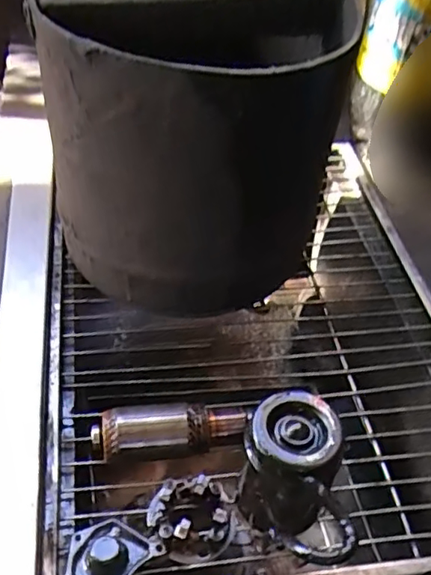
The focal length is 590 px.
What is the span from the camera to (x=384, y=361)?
24.63 inches

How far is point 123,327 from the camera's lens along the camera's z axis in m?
0.632

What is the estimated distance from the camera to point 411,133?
32.51 inches

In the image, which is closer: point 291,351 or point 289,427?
point 289,427

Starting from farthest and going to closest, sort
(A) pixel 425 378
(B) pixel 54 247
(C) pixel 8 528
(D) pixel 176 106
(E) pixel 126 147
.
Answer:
(C) pixel 8 528 > (B) pixel 54 247 > (A) pixel 425 378 > (E) pixel 126 147 > (D) pixel 176 106

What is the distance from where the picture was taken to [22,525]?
0.842 m

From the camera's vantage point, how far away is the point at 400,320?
666 mm

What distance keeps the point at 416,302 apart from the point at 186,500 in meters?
0.356

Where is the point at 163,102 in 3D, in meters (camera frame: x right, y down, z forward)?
(-0.037, -0.131, 0.426)

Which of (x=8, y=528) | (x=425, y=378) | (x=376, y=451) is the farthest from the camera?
(x=8, y=528)

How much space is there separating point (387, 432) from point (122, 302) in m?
0.306

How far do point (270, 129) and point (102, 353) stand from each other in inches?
11.08

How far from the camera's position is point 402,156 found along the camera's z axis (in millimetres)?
851

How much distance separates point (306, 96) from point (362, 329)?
0.280 meters

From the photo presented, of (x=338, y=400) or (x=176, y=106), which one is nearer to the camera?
(x=176, y=106)

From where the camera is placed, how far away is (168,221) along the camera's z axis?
1.729 ft

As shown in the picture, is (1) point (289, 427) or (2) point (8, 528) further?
(2) point (8, 528)

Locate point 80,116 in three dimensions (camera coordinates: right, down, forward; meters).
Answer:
(-0.114, -0.144, 0.501)

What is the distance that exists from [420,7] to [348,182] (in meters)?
0.237

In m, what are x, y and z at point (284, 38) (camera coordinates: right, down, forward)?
(0.067, -0.242, 0.596)

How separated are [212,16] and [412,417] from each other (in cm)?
41.9

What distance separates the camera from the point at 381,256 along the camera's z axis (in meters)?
0.741

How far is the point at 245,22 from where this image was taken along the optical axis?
567 millimetres
